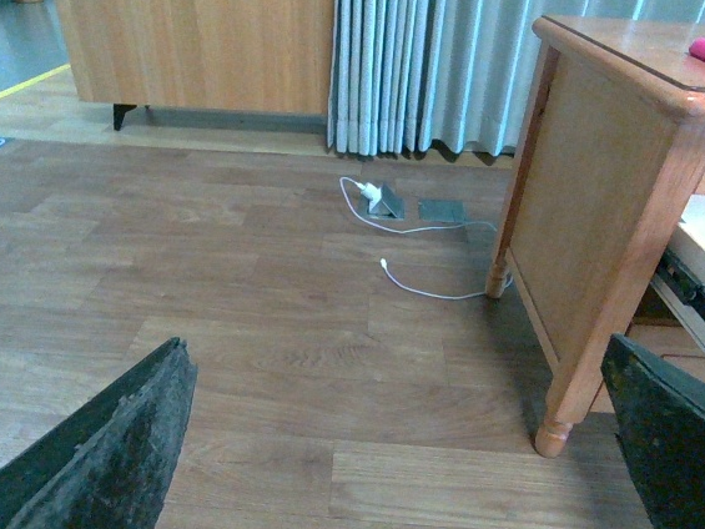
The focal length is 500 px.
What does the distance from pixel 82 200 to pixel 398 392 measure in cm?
99.1

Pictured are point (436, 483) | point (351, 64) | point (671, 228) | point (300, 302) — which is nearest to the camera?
point (671, 228)

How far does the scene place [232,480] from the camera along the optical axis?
25.99 inches

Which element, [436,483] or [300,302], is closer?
[436,483]

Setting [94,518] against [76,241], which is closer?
[94,518]

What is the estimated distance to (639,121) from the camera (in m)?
0.47

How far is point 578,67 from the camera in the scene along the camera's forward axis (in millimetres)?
632

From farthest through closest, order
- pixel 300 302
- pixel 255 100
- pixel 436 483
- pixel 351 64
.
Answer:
pixel 255 100 > pixel 351 64 > pixel 300 302 > pixel 436 483

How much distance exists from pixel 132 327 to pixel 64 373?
0.452ft

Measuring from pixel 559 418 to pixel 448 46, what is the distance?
44.47 inches

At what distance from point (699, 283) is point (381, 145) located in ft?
3.99

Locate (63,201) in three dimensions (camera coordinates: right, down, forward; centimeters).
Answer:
(-75.6, -16.5, 127.5)

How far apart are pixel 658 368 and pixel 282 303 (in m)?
0.91

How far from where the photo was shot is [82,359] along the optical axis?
0.84 m

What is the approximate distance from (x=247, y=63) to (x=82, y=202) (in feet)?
2.17

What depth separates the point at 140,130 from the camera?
5.592 ft

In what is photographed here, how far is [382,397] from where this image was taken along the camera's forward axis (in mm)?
797

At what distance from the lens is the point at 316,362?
85.7 cm

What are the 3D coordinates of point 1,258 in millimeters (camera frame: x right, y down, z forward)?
(-762, -12, 1058)

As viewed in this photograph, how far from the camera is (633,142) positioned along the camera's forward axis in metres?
0.49

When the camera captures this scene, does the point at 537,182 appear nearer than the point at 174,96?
Yes

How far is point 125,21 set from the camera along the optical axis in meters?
1.49

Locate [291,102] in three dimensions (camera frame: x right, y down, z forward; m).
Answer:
(-0.200, -0.529, 1.619)
